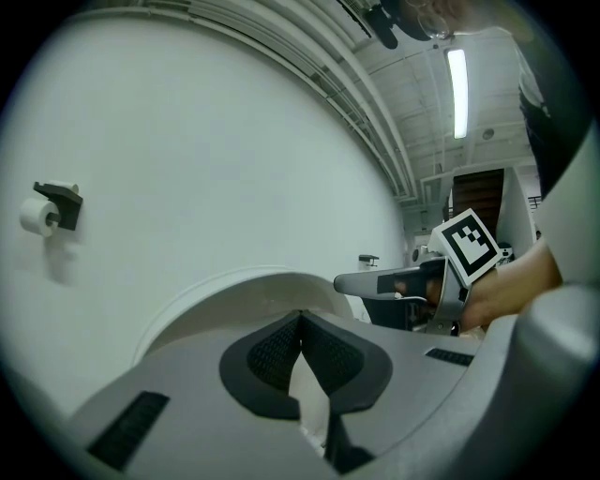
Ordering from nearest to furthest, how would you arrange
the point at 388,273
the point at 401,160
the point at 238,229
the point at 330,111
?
the point at 388,273 < the point at 238,229 < the point at 330,111 < the point at 401,160

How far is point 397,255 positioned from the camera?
94.87 inches

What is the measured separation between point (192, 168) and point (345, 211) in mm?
986

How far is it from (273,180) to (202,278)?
49.9 centimetres

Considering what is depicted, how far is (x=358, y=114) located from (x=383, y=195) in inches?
49.58

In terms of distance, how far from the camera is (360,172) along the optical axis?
4.585ft

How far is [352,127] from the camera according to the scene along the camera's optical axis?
1.411m

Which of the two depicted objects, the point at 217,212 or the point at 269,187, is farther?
the point at 269,187

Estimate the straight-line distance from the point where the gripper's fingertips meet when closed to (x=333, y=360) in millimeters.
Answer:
48

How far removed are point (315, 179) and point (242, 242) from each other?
0.597 meters

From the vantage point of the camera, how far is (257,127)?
0.578 meters

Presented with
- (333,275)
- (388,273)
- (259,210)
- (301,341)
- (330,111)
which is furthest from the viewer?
(330,111)

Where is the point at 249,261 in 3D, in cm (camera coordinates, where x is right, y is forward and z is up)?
(-18.0, 51.9, -7.6)

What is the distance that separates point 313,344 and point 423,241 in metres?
4.459

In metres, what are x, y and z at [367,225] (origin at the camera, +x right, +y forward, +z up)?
(0.715, 1.357, 0.158)

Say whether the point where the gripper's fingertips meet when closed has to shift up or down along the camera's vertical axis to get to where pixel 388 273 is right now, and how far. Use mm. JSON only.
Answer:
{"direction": "up", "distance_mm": 19}

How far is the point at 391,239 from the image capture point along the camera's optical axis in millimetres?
2068

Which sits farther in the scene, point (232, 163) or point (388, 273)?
point (232, 163)

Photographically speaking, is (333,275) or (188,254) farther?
(333,275)

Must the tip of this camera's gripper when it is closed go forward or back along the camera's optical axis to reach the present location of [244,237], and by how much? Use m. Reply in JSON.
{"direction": "forward", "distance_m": 0.402}

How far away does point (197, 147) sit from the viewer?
39.8 centimetres

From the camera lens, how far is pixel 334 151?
1051mm

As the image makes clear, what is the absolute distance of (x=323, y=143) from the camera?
961 millimetres

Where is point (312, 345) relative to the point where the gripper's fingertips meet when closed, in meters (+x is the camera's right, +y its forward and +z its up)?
(0.002, -0.025, -0.019)

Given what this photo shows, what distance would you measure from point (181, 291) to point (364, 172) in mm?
1867

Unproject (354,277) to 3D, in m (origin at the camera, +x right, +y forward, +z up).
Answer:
(0.067, 0.156, -0.042)

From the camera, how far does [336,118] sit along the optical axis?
1.206m
